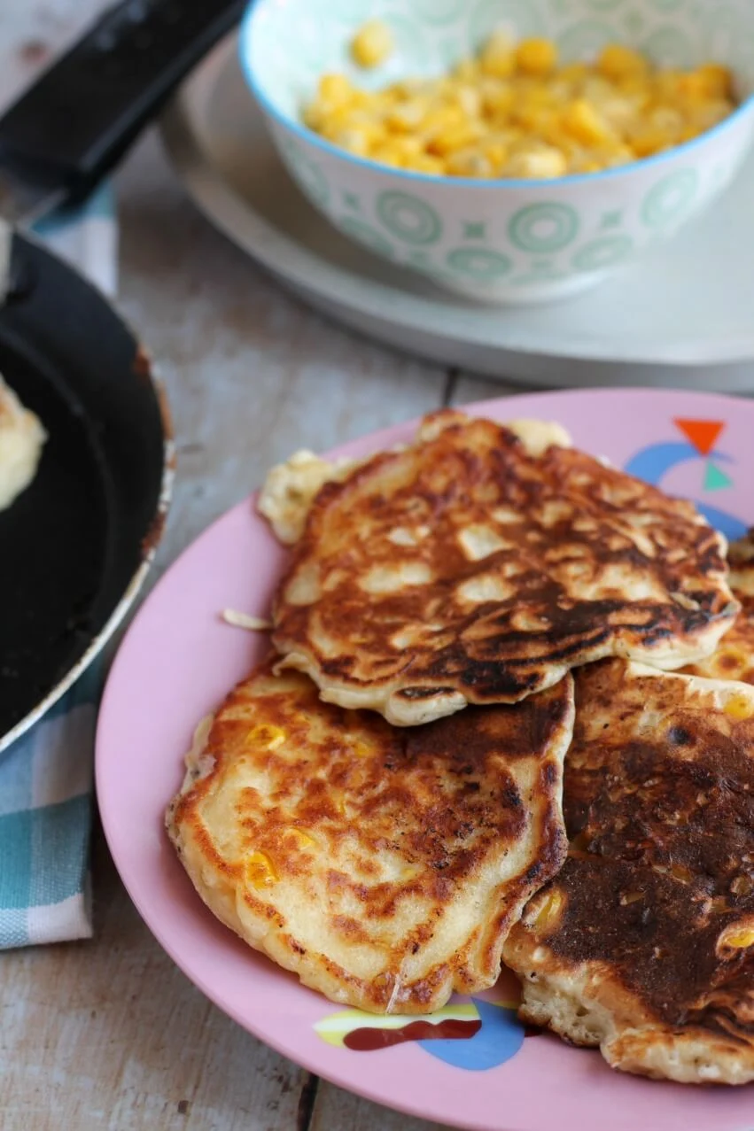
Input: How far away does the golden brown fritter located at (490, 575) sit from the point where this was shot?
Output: Looks like 0.376 metres.
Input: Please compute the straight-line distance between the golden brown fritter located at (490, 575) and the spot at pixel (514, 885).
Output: They're about 0.070 metres apart.
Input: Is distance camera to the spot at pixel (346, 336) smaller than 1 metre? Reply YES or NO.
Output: YES
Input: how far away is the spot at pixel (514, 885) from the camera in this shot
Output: Approximately 0.333 metres.
